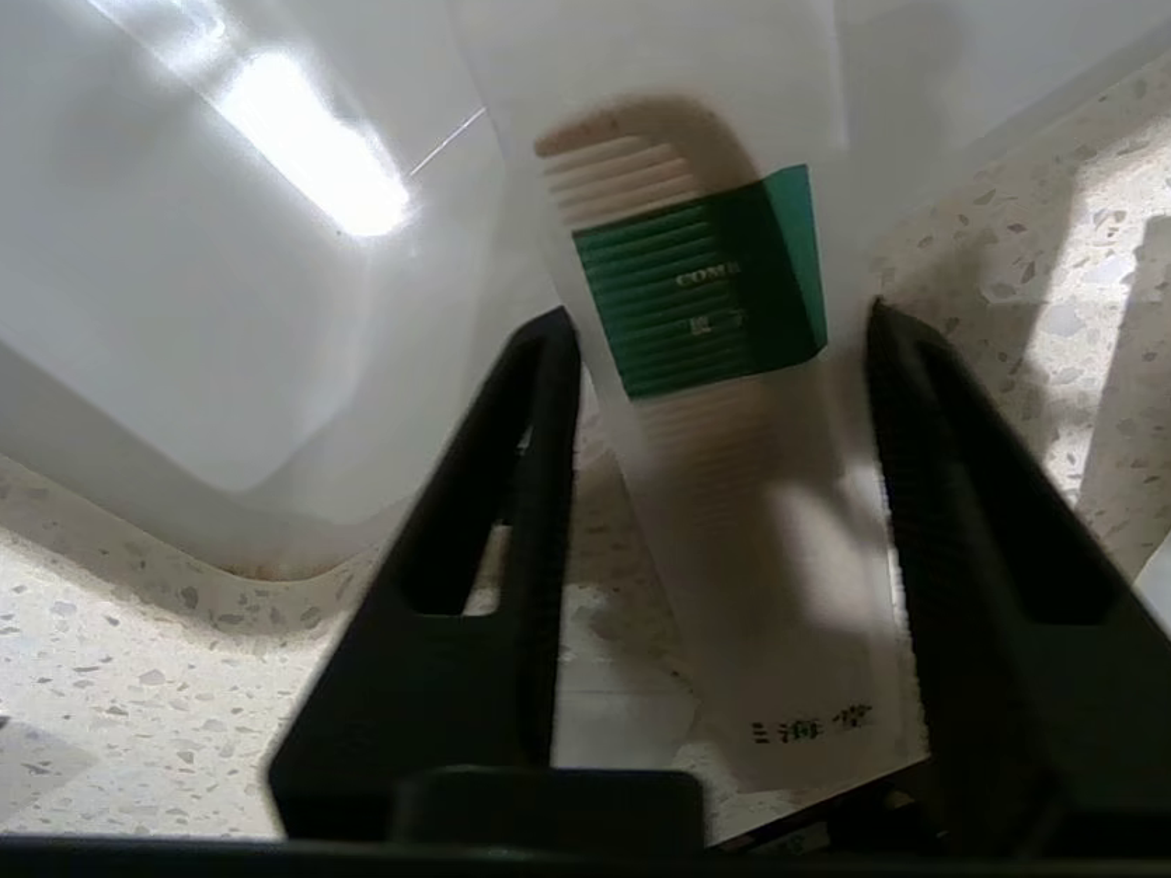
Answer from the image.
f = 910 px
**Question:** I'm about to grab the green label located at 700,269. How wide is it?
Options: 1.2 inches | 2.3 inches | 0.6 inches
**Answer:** 1.2 inches

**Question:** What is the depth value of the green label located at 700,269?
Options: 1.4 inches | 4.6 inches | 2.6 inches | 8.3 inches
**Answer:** 4.6 inches

